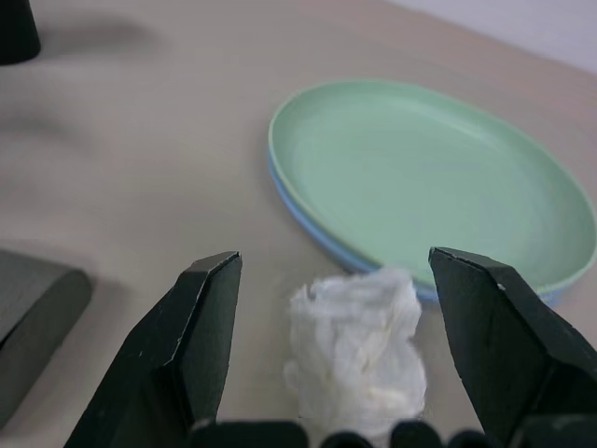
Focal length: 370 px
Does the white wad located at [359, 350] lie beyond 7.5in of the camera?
no
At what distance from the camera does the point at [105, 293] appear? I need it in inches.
6in
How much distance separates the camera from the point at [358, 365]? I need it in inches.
4in
